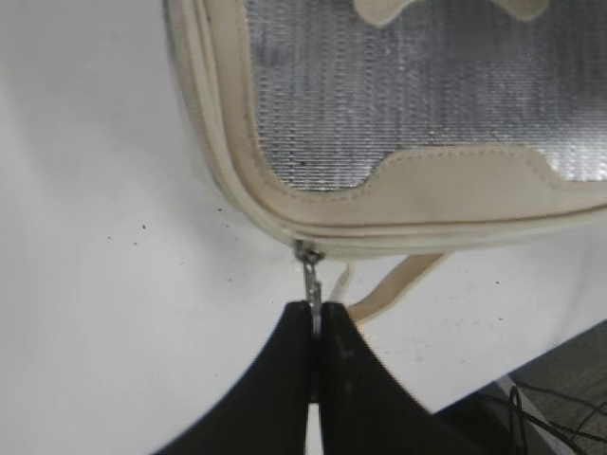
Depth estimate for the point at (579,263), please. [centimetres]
34.8 cm.
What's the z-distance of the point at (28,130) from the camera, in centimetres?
29.7 cm.
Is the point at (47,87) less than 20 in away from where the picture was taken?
Yes.
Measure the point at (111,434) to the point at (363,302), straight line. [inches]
7.4 in.
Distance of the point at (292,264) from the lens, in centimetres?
32.1 cm.
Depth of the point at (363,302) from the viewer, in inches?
12.8 in.
